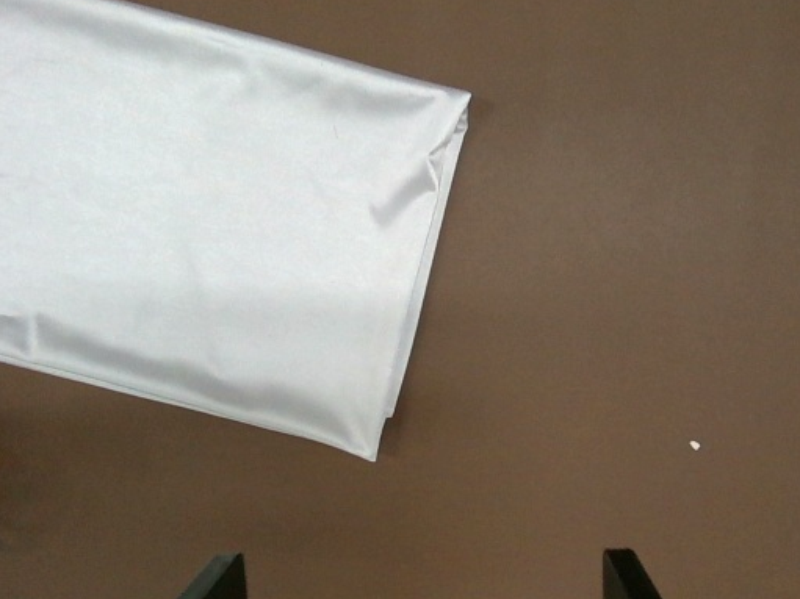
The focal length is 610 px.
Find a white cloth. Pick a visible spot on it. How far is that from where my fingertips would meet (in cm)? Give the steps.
Where the fingertips would meet: at (427, 559), depth ≈ 16.4 cm
White cloth: at (204, 204), depth ≈ 55.3 cm
Ahead = object depth - fingertip depth = 55.3 - 16.4 = 38.9 cm
Right of the fingertips ≈ -23.0 cm
Down from the fingertips ≈ -18.3 cm
Total distance = √(ahead² + right² + down²) = √(38.9² + (-23.0)² + (-18.3)²) = 48.8 cm
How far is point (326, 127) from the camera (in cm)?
54.2
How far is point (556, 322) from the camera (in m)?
0.57
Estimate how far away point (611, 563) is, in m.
0.14
